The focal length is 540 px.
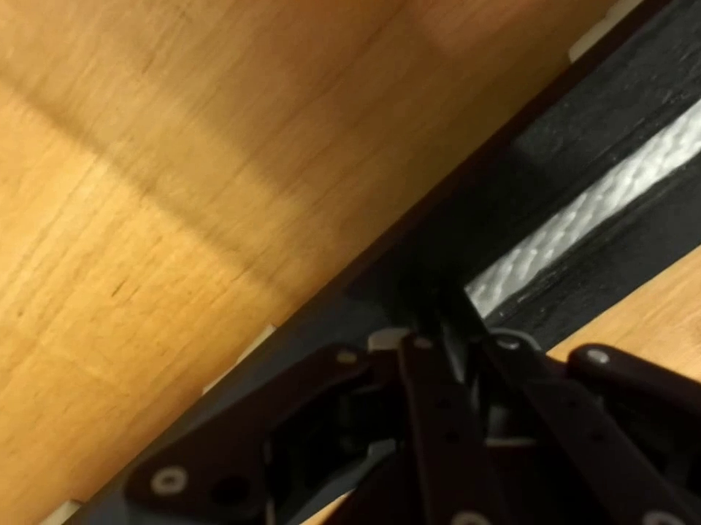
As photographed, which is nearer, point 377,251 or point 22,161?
point 377,251

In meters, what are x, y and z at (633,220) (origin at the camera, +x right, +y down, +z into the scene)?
(0.084, -0.012, 0.162)

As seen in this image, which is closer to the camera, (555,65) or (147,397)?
(555,65)

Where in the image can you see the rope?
(627, 179)

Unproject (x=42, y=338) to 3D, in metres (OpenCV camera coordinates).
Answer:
(-0.141, 0.035, 0.243)

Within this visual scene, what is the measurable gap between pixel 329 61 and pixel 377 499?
0.152m

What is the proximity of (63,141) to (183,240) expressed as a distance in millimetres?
58

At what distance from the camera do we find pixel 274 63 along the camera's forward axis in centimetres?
18.9

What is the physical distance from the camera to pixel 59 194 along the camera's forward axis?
0.687 ft

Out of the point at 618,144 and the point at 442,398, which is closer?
the point at 442,398

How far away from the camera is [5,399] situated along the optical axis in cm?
25.9

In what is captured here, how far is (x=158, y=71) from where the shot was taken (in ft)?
0.619

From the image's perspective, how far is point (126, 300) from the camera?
23.4cm

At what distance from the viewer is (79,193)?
8.25 inches

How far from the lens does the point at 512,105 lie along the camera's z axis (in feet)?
0.653

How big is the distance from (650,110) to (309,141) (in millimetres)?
112

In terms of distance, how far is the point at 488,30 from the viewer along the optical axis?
186 millimetres

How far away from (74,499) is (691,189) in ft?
1.074
